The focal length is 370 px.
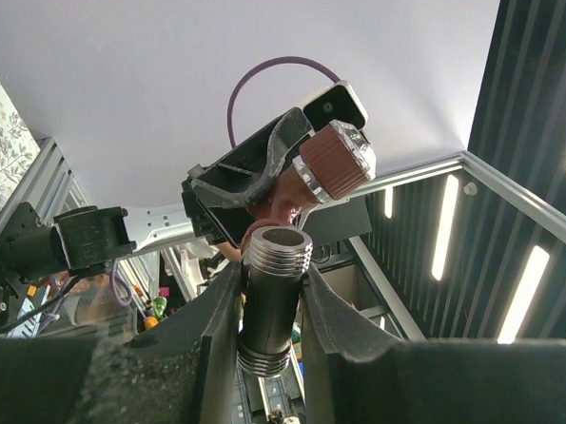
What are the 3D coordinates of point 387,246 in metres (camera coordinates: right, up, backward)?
(1.377, -0.459, -4.875)

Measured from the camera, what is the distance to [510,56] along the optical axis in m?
2.51

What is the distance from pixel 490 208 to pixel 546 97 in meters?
1.07

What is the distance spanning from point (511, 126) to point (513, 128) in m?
0.02

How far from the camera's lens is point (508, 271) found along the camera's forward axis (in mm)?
3148

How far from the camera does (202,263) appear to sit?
5.240 feet

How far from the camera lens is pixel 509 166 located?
2724mm

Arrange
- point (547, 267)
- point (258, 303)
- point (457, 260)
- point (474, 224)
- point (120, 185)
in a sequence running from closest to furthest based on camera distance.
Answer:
point (258, 303)
point (120, 185)
point (547, 267)
point (474, 224)
point (457, 260)

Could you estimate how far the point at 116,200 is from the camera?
0.83 m

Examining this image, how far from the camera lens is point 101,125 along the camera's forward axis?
28.42 inches

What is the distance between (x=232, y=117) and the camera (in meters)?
0.78

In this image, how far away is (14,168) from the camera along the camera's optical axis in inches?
21.83

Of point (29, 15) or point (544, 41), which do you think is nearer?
point (29, 15)

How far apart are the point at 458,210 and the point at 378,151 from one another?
298.8 cm

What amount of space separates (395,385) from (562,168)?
115.61 inches

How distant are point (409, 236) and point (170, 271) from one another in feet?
11.20

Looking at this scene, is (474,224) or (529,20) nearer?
(529,20)

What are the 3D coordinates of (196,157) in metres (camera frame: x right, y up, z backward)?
(-0.191, 0.121, -0.818)

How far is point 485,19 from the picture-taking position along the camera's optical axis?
0.77 m

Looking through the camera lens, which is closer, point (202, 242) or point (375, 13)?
point (375, 13)

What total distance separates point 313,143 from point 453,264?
4027mm

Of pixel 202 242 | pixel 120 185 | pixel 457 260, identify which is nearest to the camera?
pixel 120 185

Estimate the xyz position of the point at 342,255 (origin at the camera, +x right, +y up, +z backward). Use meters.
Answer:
(0.831, -0.603, -5.141)
